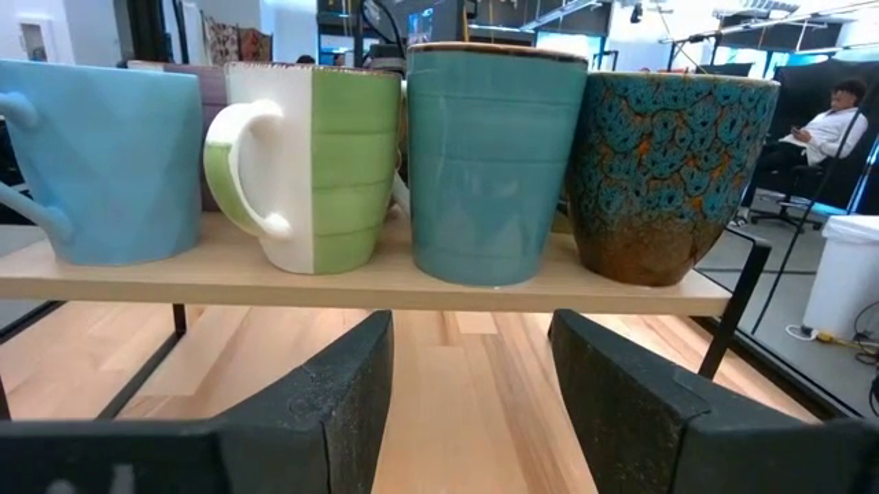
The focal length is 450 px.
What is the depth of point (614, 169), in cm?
22.8
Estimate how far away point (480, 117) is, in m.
0.206
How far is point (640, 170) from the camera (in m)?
0.222
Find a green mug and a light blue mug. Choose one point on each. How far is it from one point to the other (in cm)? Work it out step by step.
Green mug: at (300, 143), depth ~ 20.4 cm
Light blue mug: at (102, 122), depth ~ 20.4 cm
Difference in the image plane ~ 9.3 cm
Depth difference = 20.4 - 20.4 = 0.0 cm
Total distance = sqrt(difference in the image plane**2 + depth difference**2) = sqrt(9.3**2 + 0.0**2) = 9.3 cm
